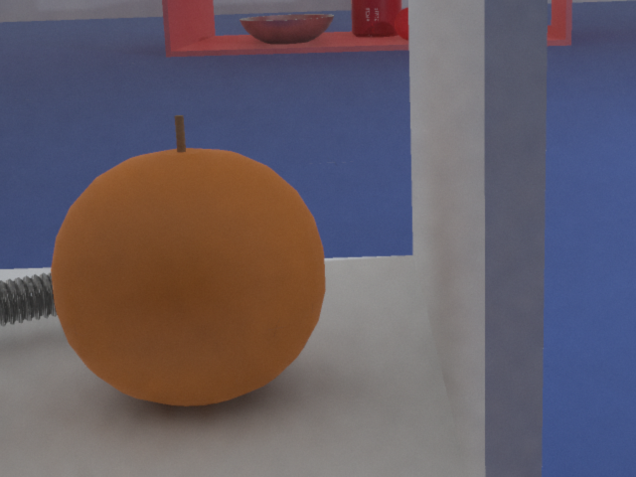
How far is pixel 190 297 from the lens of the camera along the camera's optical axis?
0.913 feet

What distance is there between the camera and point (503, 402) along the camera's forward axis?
22.6cm

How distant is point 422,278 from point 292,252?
0.399 ft

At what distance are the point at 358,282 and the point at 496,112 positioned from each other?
0.722 feet

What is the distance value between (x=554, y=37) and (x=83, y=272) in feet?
4.39

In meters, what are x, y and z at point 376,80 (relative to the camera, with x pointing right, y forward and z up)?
(0.063, 1.178, 0.170)

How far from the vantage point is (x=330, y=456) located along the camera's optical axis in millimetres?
281

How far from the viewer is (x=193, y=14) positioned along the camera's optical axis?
66.55 inches

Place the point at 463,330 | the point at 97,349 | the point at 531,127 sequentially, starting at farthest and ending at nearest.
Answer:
the point at 97,349
the point at 463,330
the point at 531,127

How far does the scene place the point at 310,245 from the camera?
0.990 ft

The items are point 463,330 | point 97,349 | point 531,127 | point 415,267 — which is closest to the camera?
point 531,127

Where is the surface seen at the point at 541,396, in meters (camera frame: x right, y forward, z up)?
(0.046, 0.226, -0.033)

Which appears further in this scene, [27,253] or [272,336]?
[27,253]

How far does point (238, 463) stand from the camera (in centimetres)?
27.9

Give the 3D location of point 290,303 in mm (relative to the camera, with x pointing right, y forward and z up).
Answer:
(-7, 293, -17)

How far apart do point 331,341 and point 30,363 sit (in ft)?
0.32

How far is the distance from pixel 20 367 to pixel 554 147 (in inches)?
19.28

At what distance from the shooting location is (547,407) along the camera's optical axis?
333 mm

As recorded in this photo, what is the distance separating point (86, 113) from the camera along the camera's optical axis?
1.02 metres

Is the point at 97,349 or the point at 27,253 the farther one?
the point at 27,253

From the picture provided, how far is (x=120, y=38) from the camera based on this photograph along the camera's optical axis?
6.500 ft

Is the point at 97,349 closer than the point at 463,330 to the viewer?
No

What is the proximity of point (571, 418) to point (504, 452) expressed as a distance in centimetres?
10.3
